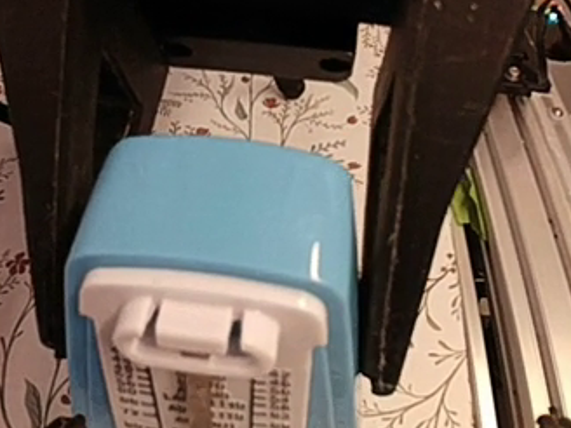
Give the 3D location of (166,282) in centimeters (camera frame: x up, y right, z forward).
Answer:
(-0.9, -1.5, 7.3)

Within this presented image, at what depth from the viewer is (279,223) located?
7.8 centimetres

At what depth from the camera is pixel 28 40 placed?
91 millimetres

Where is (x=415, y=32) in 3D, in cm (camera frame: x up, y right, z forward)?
(2.8, 2.0, 8.8)

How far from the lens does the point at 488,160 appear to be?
0.384 meters

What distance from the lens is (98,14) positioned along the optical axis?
100 millimetres

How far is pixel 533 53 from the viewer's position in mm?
438

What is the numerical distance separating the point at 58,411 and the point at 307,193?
0.733 feet

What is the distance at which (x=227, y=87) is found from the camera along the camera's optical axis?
0.412 meters

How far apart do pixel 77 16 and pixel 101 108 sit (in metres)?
0.036

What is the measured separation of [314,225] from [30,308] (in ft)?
0.825

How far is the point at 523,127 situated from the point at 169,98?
10.04 inches

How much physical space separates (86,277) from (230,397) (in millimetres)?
30

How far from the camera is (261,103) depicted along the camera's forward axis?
0.402 meters

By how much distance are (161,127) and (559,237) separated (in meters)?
0.265

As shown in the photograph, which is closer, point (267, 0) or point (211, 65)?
point (267, 0)

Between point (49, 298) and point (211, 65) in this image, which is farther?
point (211, 65)

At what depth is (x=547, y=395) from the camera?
0.275 m

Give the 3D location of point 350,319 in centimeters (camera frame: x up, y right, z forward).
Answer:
(-1.5, 0.9, 8.1)

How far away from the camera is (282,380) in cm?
8.5

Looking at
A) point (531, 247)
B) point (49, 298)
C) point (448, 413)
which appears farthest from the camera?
point (531, 247)

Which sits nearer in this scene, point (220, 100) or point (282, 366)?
point (282, 366)

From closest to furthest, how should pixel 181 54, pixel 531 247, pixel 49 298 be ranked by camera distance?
pixel 49 298 → pixel 181 54 → pixel 531 247
